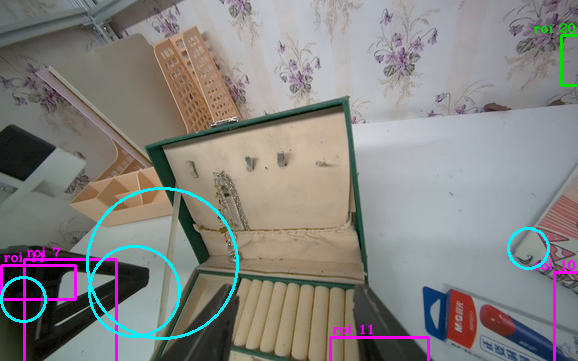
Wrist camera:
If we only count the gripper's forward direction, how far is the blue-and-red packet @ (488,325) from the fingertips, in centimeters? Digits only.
5.3
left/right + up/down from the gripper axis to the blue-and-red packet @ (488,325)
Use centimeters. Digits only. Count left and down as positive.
-18.7, 11.4
